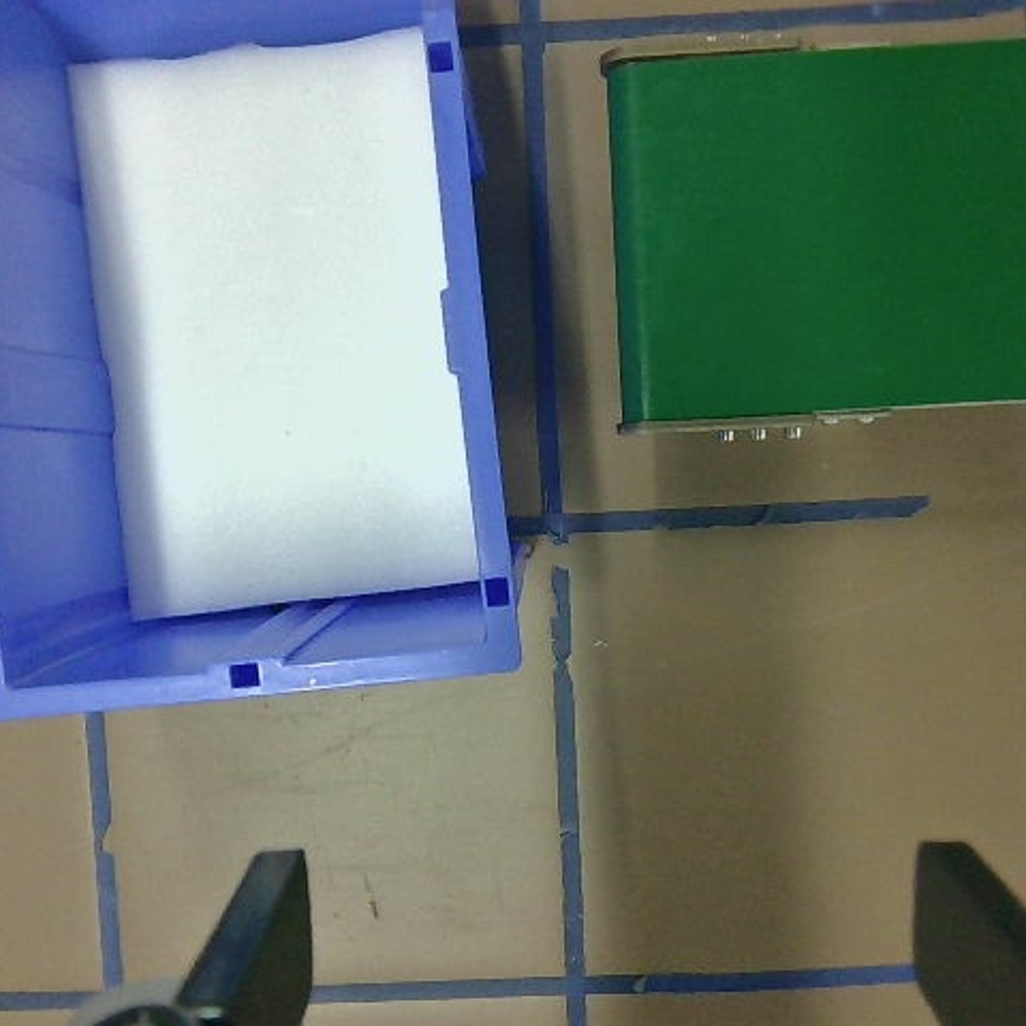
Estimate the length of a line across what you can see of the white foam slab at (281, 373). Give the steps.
Actual size ≈ 25.1 cm
Endpoints: (245, 47), (306, 597)
Apparent size = √((306 − 245)² + (597 − 47)²) = 553 px
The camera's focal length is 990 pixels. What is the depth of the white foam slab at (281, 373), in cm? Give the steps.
Distance from the camera = focal length × actual size / apparent size = 990 × 25.1 / 553 = 44.9 cm
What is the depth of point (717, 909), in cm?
50.2
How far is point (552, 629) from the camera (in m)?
0.495
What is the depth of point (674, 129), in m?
0.409
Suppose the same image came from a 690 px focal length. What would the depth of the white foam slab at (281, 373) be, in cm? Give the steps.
Distance from the camera = focal length × actual size / apparent size = 690 × 25.1 / 553 = 31.3 cm
